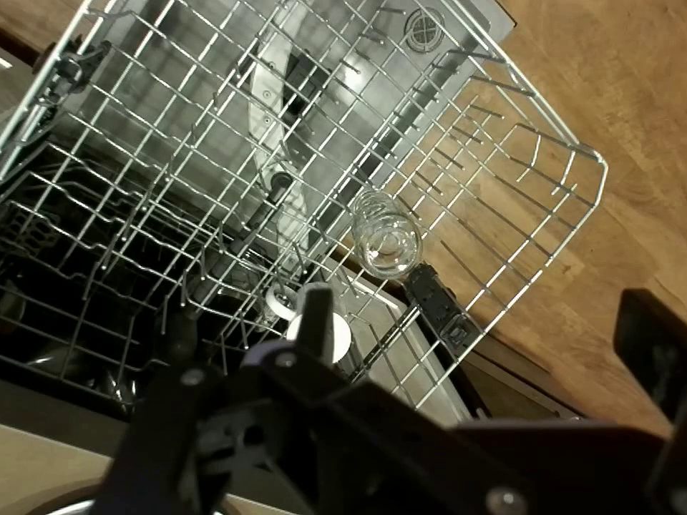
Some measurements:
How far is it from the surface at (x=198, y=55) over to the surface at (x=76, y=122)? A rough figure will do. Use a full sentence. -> A straight line from the surface at (x=198, y=55) to the surface at (x=76, y=122) would be 15 centimeters long.
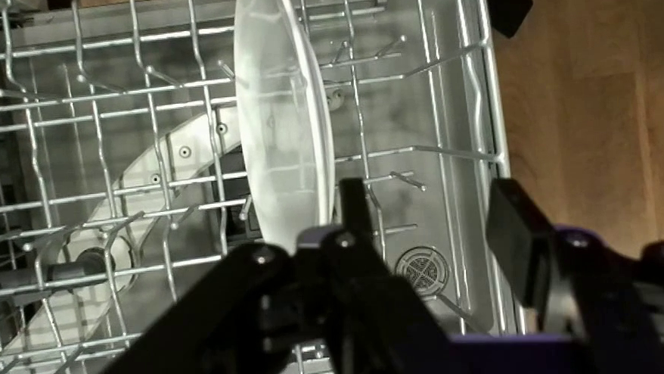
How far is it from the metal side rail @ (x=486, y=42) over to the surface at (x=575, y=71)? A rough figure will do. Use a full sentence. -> A straight line from the metal side rail @ (x=486, y=42) to the surface at (x=575, y=71) would be 77 centimeters long.
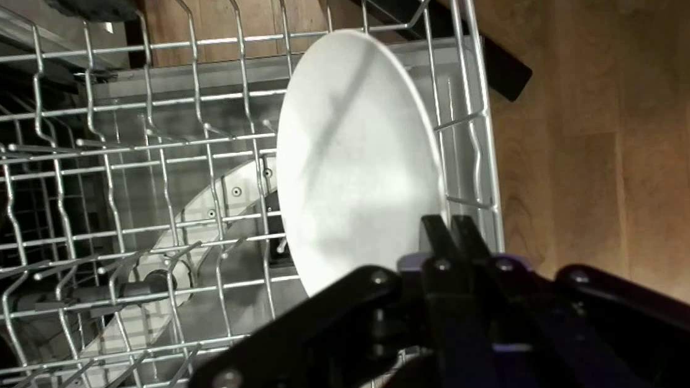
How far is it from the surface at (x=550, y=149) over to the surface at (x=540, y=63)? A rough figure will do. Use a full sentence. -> A straight line from the surface at (x=550, y=149) to the surface at (x=540, y=63) would be 18 centimeters long.
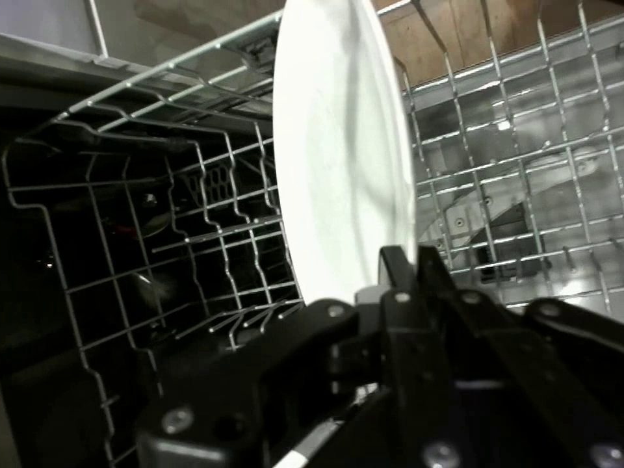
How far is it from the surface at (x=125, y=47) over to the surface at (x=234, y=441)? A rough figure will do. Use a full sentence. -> A straight line from the surface at (x=125, y=47) to the surface at (x=234, y=441) would be 48 centimeters long.
